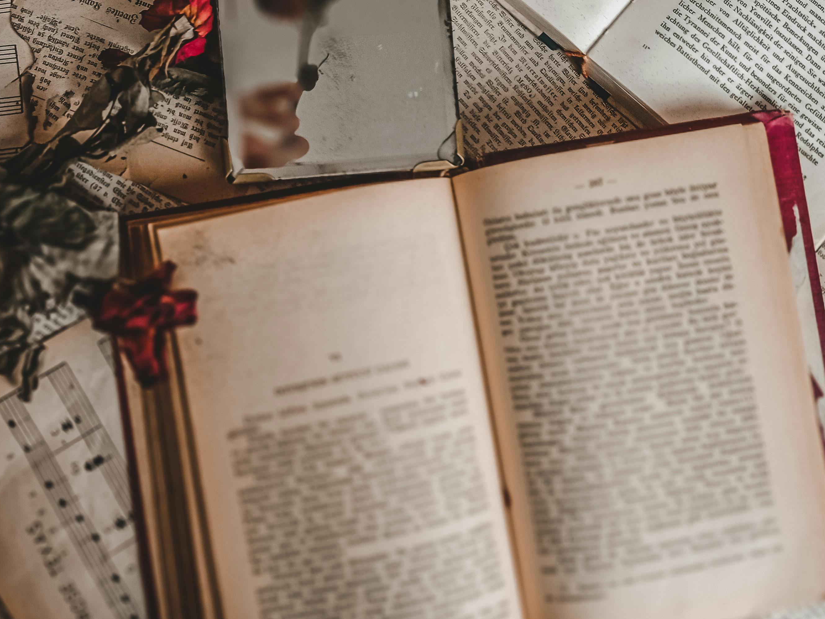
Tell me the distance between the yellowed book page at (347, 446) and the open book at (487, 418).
5 cm.
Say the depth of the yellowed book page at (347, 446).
34 cm.
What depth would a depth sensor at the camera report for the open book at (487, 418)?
35 cm.
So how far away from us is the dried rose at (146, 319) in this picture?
33 cm.
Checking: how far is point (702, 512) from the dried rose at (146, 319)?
21 cm.
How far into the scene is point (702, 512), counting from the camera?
34 cm.
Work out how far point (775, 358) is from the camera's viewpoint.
35 cm.
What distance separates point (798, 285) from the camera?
36 cm.
